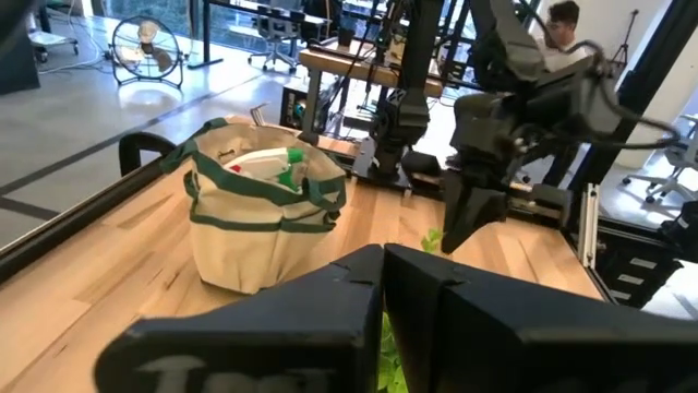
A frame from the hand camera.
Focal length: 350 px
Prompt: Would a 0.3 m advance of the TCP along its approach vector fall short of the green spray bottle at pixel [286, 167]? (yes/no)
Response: no

